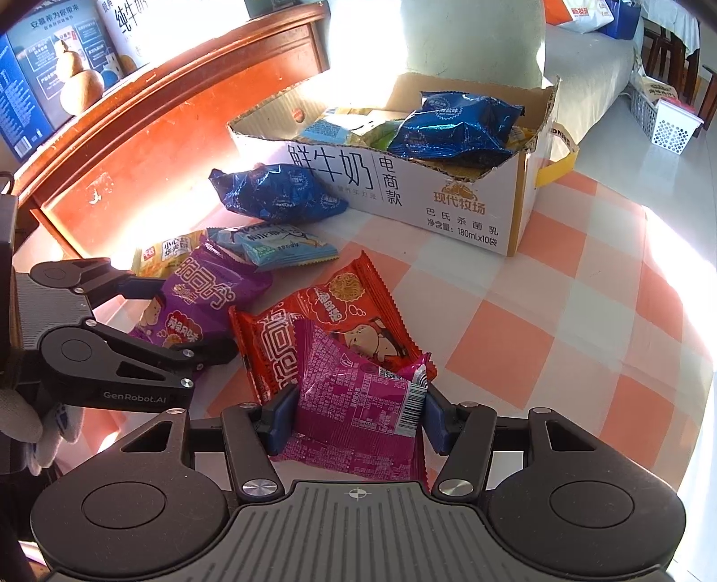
Guess how far the spot at 460,354 is from the lens. In m, please. Tell me briefly. Answer: Roughly 0.199 m.
Which is nearest the camera out of the spot at 174,311 and the spot at 293,476? Tell me briefly. Answer: The spot at 293,476 is nearer.
Which is closer: the spot at 97,182, the spot at 372,370? Tell me briefly. Answer: Should be the spot at 372,370.
Camera distance of the spot at 507,97 in m? Tell me briefly. Answer: Estimated at 0.276 m.
I want to know how far the spot at 174,311 is from the spot at 372,370. In m, please. Tell me briefly. Answer: Roughly 0.166 m.
Distance of the spot at 363,181 from the lens in m? Tell me briefly. Answer: I'd say 0.244 m.
